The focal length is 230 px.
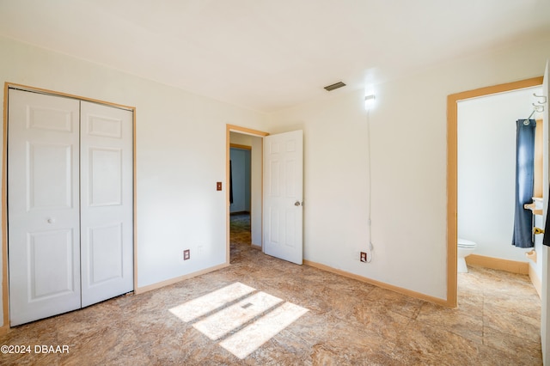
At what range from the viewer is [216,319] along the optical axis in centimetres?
207

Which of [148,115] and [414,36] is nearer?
[414,36]

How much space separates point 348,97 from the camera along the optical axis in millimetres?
2986

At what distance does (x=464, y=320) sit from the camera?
2.05 meters

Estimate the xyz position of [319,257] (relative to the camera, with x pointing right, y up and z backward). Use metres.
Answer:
(0.64, -1.07, -3.32)

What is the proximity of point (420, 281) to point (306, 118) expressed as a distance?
2.48 meters

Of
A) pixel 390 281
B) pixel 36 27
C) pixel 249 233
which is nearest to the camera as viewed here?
pixel 36 27

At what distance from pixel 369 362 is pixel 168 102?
317 cm

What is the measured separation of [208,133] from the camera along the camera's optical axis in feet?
10.3

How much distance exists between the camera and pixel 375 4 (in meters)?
1.52

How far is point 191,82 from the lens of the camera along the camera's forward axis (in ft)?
9.01

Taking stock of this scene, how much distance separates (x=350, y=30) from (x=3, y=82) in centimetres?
280

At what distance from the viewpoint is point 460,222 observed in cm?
349

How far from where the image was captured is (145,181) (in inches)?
103

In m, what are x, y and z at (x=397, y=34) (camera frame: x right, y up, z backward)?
(0.97, 1.17, -1.83)

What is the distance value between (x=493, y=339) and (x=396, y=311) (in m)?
0.68

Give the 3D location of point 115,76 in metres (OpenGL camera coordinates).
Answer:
(-1.66, 1.11, -2.40)

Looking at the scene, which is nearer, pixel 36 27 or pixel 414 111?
pixel 36 27

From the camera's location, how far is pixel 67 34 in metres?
1.84

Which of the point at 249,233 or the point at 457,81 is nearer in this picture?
the point at 457,81

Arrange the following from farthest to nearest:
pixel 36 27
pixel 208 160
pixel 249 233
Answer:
1. pixel 249 233
2. pixel 208 160
3. pixel 36 27

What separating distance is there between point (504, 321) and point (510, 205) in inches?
73.4

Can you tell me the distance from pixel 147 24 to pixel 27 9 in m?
0.75
